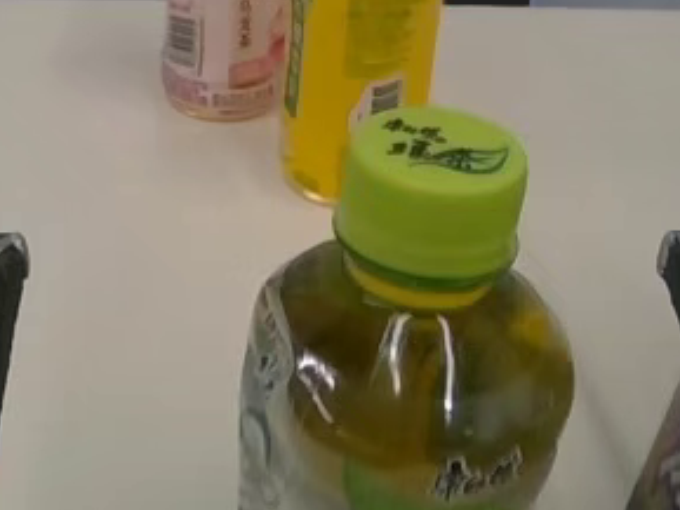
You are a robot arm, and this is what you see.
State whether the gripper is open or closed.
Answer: The gripper is open.
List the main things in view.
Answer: Drink bottles, a pale tabletop, gripper fingers
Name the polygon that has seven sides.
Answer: A heptagon
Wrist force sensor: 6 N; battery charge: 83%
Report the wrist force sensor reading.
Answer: 6 N
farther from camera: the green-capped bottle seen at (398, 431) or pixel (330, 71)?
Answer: Pixel (330, 71).
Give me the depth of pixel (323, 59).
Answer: 359 millimeters.
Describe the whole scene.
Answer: A drink bottle with a bright green cap stands in front on a pale tabletop, between two dark gripper fingers at the edges of the view. Behind it are a bottle of yellow drink and a pinkish bottle, both cut off by the top of the photo. Part of another dark object shows at the lower right.
